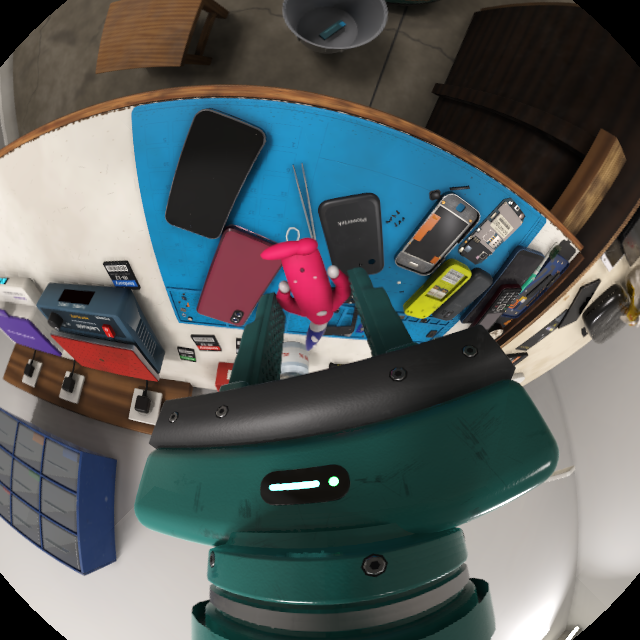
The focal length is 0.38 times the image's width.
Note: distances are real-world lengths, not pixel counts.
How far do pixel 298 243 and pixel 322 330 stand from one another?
7.3 cm

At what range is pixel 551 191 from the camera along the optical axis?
0.887 feet

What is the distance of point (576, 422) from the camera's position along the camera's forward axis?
0.728m

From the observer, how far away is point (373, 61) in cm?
47.4

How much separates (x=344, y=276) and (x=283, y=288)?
35 mm

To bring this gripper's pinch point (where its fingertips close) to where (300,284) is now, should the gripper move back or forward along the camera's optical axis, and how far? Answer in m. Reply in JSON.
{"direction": "back", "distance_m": 0.024}

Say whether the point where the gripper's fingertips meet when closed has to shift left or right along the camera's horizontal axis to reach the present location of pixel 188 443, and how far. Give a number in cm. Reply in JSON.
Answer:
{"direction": "left", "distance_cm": 3.5}

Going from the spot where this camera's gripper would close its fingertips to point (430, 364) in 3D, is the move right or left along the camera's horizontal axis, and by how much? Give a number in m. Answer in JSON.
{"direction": "right", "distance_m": 0.031}

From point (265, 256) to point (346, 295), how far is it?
5.3cm

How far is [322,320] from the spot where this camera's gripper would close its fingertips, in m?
0.018

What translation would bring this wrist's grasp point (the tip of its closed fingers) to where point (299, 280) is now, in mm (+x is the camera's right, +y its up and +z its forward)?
(-7, 4, -25)

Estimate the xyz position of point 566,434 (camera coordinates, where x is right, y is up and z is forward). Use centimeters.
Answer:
(137.9, -64.0, 76.2)

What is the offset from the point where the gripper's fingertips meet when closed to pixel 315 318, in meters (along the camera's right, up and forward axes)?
(0.000, -0.015, 0.000)

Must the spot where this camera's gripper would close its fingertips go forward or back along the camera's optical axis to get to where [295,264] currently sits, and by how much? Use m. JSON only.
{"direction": "back", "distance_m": 0.031}

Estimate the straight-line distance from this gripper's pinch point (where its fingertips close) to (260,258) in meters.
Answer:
0.115

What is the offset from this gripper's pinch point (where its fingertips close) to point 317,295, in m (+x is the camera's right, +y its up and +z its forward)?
(0.002, -0.003, -0.018)

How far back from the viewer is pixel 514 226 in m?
0.209

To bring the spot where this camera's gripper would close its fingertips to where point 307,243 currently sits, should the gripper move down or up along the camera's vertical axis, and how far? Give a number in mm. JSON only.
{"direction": "up", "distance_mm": 21}

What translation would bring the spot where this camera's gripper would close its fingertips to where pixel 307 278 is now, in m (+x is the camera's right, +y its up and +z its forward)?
(-0.003, 0.005, -0.026)

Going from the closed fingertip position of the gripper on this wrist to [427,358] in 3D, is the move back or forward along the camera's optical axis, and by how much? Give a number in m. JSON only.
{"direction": "back", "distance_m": 0.092}
